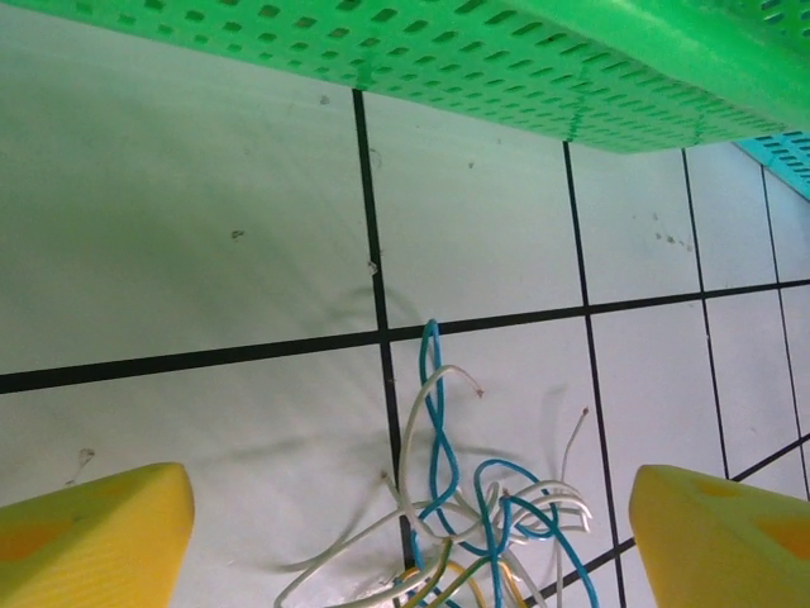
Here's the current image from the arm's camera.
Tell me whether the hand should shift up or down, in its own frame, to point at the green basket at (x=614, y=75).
Move the gripper up.

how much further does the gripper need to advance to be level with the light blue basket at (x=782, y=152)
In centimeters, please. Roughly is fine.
Looks like 23 cm.

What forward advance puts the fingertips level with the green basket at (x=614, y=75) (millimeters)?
Around 62 mm to go.

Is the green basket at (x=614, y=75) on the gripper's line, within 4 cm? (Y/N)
N

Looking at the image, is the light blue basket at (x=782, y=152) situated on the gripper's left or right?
That's right.

